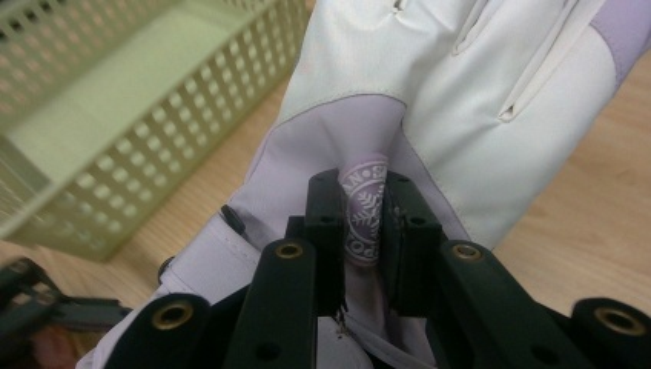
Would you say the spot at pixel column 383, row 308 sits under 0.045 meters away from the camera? no
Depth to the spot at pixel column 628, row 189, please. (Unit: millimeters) about 237 millimeters
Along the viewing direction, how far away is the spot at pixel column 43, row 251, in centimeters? about 25.6 centimeters
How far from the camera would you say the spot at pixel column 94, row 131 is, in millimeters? about 311 millimeters
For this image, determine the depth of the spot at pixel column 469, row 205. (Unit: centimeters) about 10.0 centimeters
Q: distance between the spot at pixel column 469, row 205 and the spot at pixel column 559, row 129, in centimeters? about 3.5 centimeters
